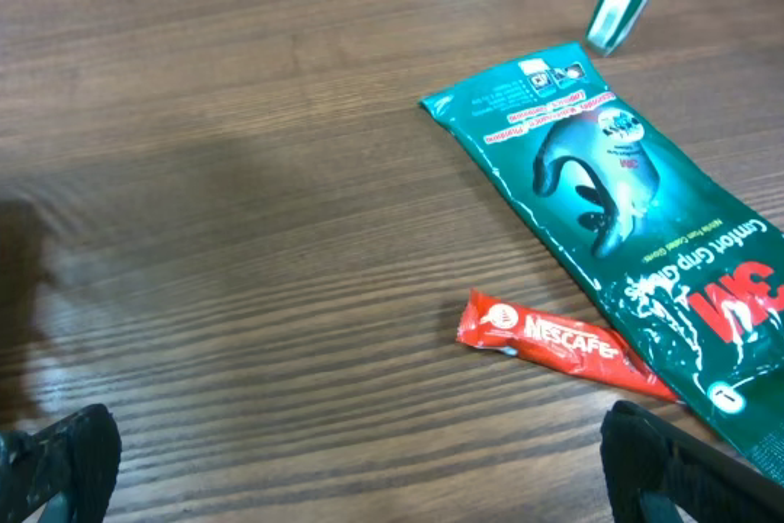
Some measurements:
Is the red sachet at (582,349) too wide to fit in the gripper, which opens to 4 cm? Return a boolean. False
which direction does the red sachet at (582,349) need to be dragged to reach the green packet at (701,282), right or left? Right
